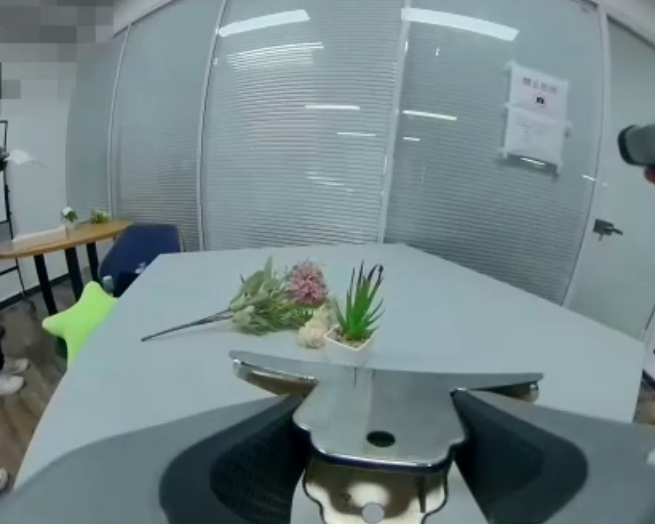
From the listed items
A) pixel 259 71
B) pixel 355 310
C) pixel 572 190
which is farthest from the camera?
pixel 259 71

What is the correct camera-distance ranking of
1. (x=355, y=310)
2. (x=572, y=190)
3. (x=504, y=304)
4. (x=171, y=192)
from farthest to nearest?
(x=171, y=192) → (x=572, y=190) → (x=504, y=304) → (x=355, y=310)

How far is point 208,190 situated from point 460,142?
1.384m

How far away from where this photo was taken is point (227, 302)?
489 millimetres

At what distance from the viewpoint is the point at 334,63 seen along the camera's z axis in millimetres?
1020

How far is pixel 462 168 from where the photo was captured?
0.982 meters

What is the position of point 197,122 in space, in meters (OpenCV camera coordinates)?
(-0.789, -0.814, 1.296)

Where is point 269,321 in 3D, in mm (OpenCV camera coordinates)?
(-96, 96, 390)

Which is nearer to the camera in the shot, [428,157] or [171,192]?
[428,157]

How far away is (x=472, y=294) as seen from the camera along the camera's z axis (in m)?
0.544

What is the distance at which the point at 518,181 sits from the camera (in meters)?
0.908

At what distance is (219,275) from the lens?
0.638 meters

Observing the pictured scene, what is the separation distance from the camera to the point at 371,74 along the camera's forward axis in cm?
98.8

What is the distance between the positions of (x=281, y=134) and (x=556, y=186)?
1.418 meters

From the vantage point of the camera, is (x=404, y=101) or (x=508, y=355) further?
(x=404, y=101)

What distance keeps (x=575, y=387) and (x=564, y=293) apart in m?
1.198

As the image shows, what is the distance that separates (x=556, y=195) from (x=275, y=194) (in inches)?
57.40

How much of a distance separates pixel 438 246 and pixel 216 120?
4.593 ft

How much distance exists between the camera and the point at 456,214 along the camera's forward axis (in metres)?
1.043

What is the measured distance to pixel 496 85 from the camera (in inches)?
32.48

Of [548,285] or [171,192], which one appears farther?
[171,192]

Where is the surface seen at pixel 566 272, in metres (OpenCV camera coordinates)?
(1.271, 0.036, 0.908)

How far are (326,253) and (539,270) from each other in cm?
110.5
